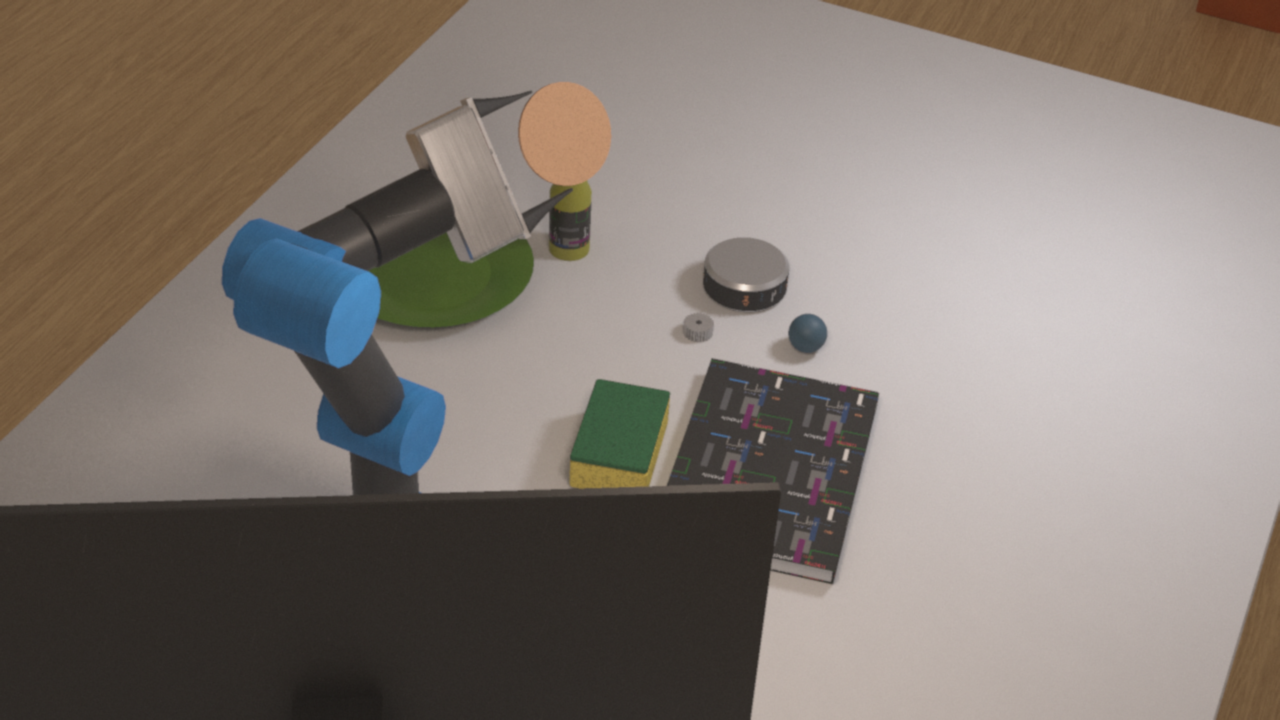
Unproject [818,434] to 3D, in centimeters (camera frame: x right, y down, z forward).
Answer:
(16.4, 6.8, 177.6)

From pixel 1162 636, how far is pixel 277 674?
0.80m

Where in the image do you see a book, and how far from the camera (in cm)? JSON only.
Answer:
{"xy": [785, 448], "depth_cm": 176.0}

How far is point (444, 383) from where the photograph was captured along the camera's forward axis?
183.0 centimetres

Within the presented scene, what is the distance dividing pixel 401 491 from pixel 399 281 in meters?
0.40

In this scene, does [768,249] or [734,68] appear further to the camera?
[734,68]

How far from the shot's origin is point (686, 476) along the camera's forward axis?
172.7 centimetres

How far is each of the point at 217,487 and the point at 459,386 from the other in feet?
0.82

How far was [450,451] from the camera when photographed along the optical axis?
1761mm

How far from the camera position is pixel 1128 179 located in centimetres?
213.3

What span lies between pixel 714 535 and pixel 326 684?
0.854 feet

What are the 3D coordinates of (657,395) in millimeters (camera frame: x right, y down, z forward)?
(16, 32, 1773)

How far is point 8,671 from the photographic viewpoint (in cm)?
115.2

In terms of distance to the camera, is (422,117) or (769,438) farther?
(422,117)

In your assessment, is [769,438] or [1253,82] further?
[1253,82]

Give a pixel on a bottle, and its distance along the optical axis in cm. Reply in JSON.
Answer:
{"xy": [570, 222], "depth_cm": 194.5}

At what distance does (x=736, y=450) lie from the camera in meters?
1.75

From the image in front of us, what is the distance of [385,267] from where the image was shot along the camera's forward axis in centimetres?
195.0

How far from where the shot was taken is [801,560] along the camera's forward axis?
1.66 m
